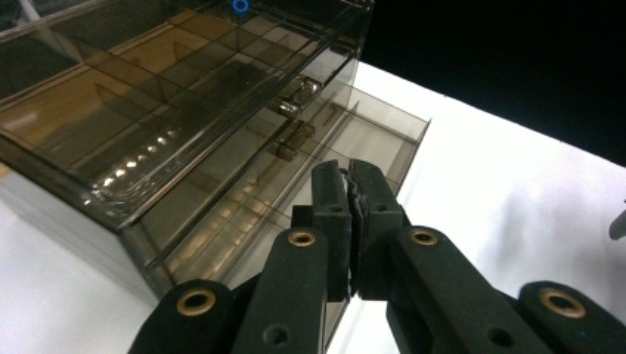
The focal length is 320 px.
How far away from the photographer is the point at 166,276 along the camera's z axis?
13.9cm

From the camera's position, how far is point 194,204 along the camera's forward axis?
135 millimetres

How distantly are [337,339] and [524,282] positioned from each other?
14.3 centimetres

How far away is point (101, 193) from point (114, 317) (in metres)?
0.108

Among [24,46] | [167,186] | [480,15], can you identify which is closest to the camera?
[167,186]

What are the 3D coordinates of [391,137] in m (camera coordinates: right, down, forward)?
(0.073, -0.037, 0.299)

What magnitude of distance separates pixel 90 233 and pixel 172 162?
40 millimetres

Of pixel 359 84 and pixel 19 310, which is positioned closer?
pixel 19 310

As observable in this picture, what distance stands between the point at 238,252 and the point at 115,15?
0.571 ft

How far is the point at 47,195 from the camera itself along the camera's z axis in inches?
4.31

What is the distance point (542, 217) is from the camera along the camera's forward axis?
10.42 inches

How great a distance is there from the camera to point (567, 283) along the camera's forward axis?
0.753 feet

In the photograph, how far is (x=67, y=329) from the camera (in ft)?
0.558

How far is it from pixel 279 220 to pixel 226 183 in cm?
7.9

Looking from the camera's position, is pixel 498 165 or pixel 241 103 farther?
pixel 498 165

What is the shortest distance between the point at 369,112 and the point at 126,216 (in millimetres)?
239

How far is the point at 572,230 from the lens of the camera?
0.854 feet

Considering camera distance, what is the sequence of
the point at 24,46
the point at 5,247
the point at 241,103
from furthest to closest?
1. the point at 5,247
2. the point at 24,46
3. the point at 241,103

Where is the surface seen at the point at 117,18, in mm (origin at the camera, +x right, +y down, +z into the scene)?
(-129, -105, 209)

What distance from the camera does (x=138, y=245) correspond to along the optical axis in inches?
4.38

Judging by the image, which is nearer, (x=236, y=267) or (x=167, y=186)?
(x=167, y=186)

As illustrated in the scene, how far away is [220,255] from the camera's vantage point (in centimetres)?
20.4

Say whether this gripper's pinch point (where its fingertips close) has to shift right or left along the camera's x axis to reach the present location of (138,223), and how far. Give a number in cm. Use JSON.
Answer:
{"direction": "left", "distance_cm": 6.8}

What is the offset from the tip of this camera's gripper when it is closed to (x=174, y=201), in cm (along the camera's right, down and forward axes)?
(-6.2, 0.2, 0.8)

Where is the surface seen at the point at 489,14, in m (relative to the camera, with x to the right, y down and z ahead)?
(0.292, -0.271, 0.527)

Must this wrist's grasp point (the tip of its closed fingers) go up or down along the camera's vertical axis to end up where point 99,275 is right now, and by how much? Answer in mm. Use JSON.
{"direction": "down", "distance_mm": 51}

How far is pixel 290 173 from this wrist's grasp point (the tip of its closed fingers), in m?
0.144
